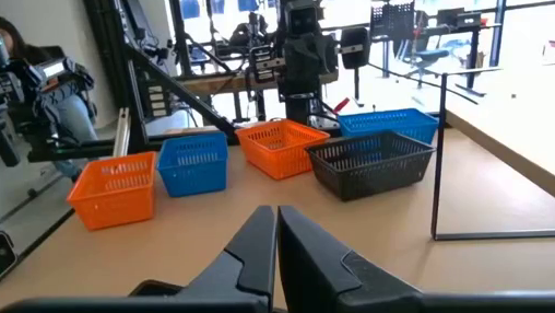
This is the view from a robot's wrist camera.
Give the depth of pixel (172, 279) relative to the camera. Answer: 36.9cm
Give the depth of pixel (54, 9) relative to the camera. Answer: 296.4cm
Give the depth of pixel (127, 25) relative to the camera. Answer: 70.4cm
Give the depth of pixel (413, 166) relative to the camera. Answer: 51.4cm
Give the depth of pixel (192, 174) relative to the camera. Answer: 53.7cm
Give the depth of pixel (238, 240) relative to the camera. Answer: 8.0cm
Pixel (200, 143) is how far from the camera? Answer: 66.0cm
